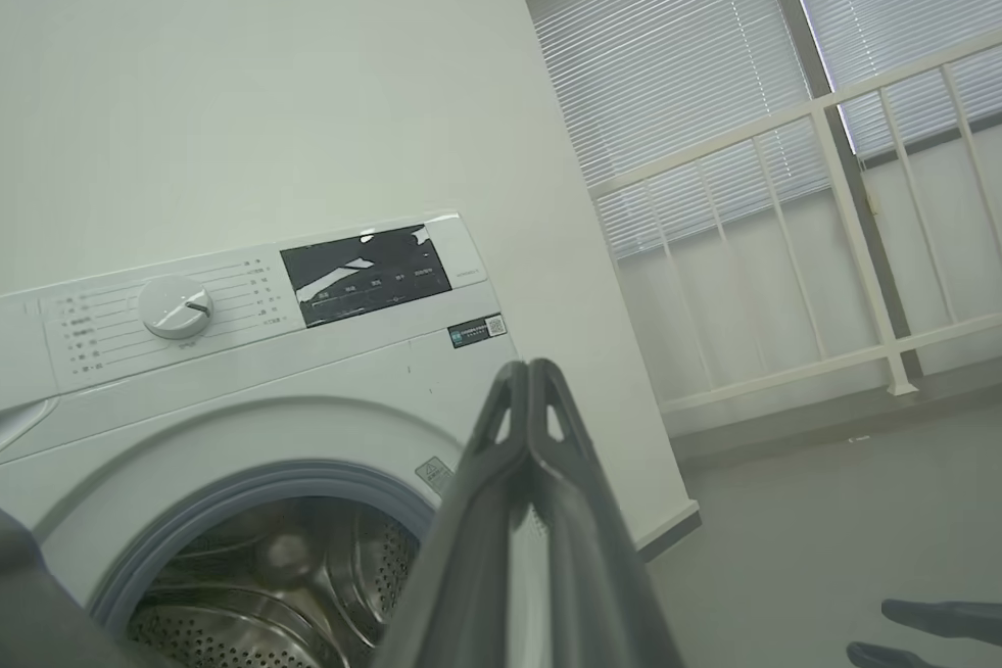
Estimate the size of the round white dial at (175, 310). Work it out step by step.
Physical size ~ 5.4 cm
Edge pixels: (175, 276), (175, 338)
Apparent size = 338 - 276 = 62 px
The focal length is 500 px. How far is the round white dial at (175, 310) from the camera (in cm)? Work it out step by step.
Depth = focal length * physical size / apparent size = 500 * 5.4 / 62 = 43.5 cm
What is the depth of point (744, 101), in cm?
160.6
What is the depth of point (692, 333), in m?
1.890
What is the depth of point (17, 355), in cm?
38.0
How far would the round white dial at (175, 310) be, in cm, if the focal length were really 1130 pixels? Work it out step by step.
Depth = focal length * physical size / apparent size = 1130 * 5.4 / 62 = 98.4 cm
